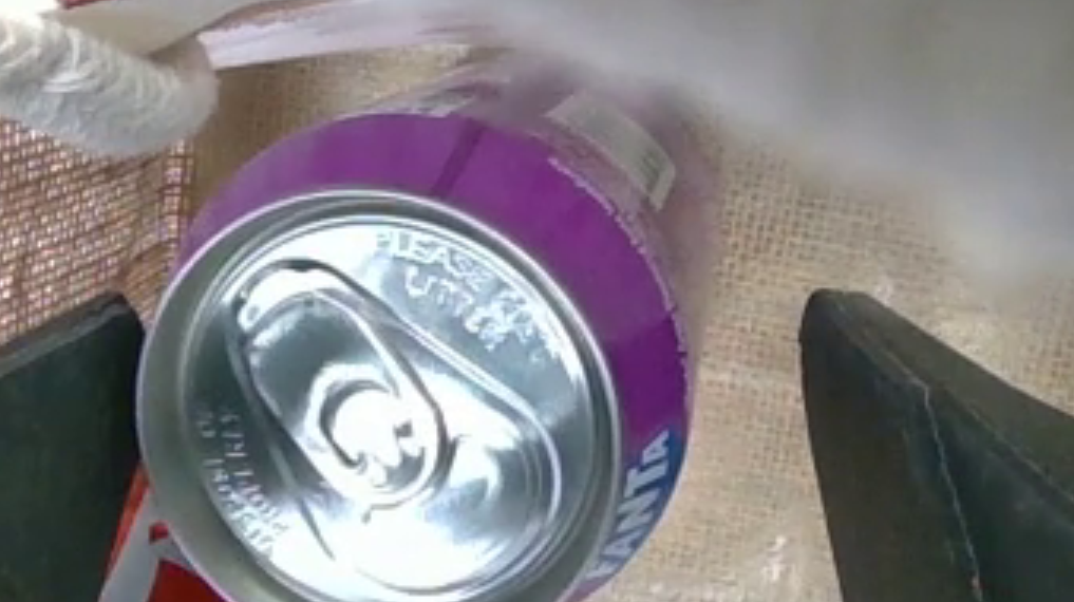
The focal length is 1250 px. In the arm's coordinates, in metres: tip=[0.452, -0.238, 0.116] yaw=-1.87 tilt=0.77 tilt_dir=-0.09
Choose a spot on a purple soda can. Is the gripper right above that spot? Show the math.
Purple soda can: at (413, 397)
Going straight down, the gripper lands at: (474, 316)
Offset right in the image ~ 0.003 m
Offset up in the image ~ 0.002 m
Image right, in the arm's axes = (cos(yaw), sin(yaw)) = (cos(-1.87), sin(-1.87)) = (-0.295, -0.956)
Image up, in the arm's axes = (-sin(yaw), cos(yaw)) = (0.956, -0.295)
Move = offset right * image right + offset up * image up = 0.003 * (-0.295, -0.956) + 0.002 * (0.956, -0.295) = (0.001, -0.003) m
Goal = tip + move = (0.452, -0.238) + (0.001, -0.003) = (0.453, -0.241) m
Length of the move = sqrt(0.001**2 + (-0.003)**2) = 0.003 m
Lined up (within 0.02 m)? 0.003 < 0.02, so yes
